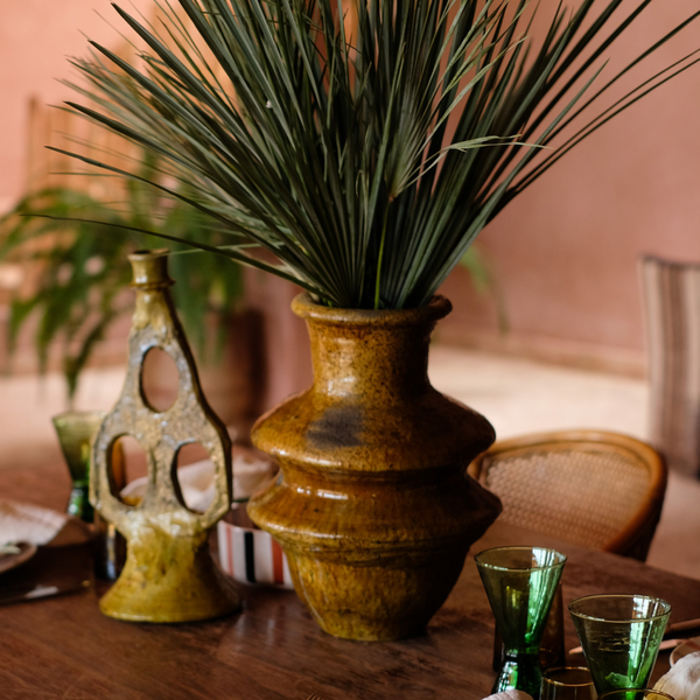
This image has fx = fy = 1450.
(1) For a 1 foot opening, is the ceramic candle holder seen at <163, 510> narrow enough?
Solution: yep
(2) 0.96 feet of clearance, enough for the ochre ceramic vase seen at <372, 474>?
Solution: yep
